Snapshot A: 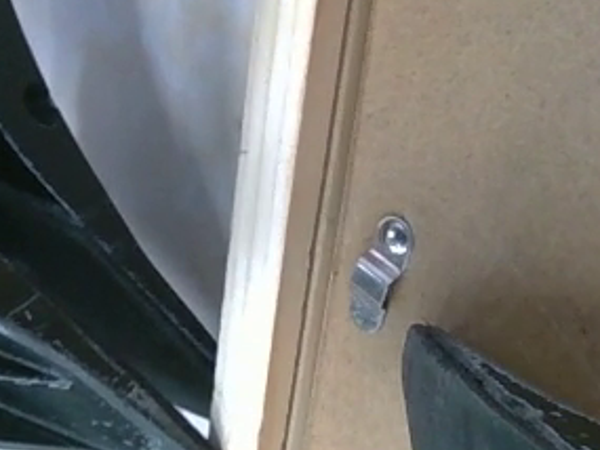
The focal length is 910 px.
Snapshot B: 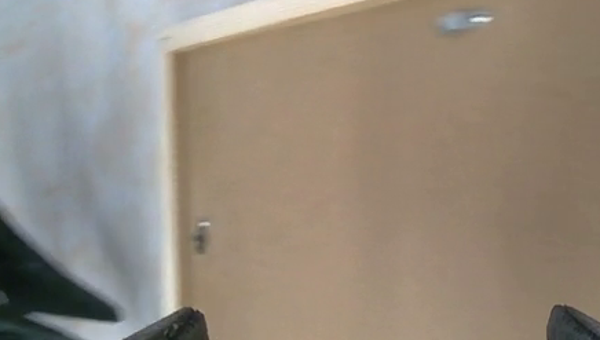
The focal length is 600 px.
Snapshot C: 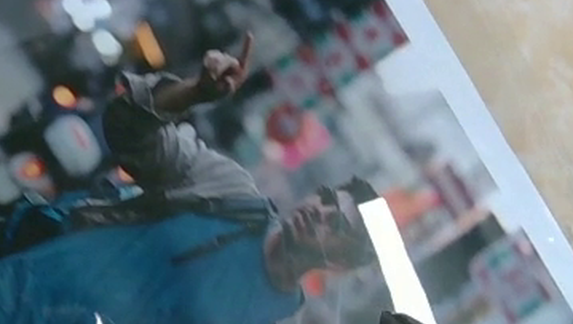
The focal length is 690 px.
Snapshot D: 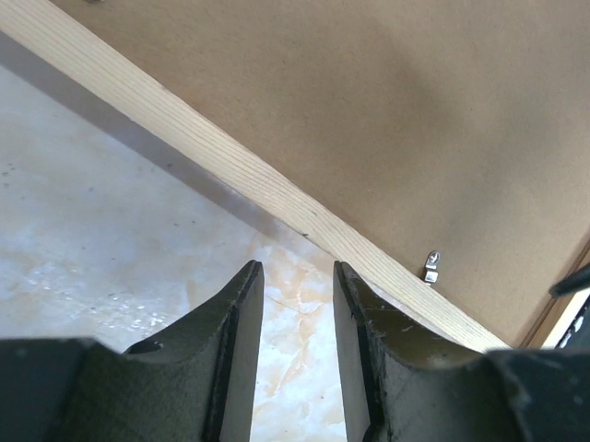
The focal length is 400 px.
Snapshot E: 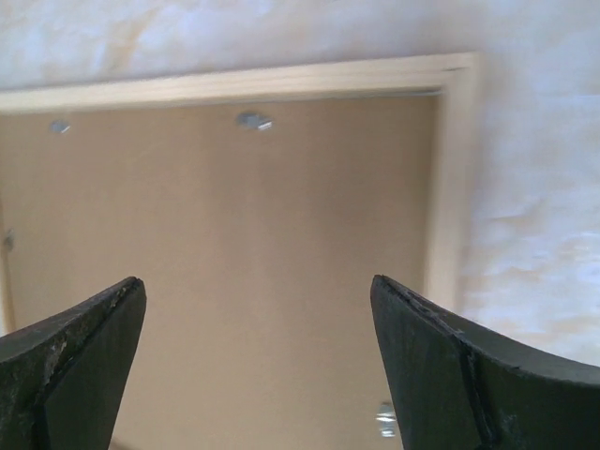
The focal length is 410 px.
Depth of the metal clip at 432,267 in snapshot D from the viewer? 206 mm
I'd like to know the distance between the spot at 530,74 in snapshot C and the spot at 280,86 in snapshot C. 131 mm
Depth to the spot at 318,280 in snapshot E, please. 259 mm
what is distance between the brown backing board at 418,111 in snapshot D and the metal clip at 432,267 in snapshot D 80 mm
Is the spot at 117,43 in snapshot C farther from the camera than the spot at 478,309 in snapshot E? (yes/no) yes
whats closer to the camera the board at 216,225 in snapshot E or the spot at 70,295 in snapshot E the board at 216,225 in snapshot E
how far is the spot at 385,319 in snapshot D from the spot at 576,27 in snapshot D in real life 217 mm
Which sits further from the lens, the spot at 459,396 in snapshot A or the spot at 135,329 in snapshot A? the spot at 135,329 in snapshot A
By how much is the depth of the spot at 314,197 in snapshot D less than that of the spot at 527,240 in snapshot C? 181 mm
